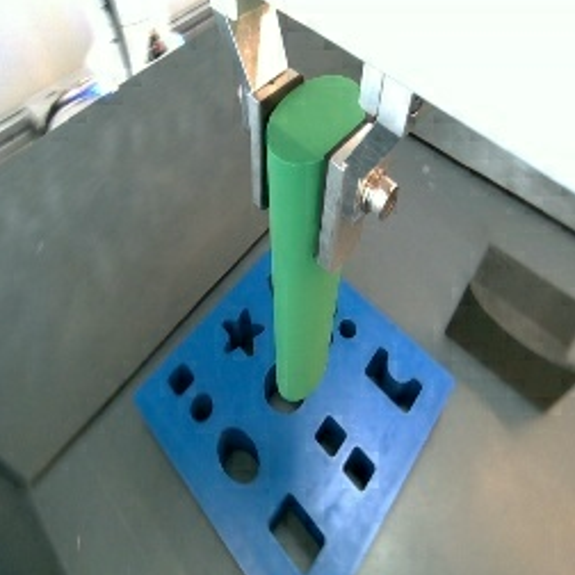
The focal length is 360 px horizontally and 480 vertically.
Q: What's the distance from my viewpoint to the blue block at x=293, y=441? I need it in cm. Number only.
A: 33.0
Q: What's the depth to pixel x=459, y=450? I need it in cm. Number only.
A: 37.3
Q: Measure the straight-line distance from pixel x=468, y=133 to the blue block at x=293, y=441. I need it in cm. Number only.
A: 47.7
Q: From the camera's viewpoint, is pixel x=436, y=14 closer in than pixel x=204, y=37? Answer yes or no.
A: Yes.
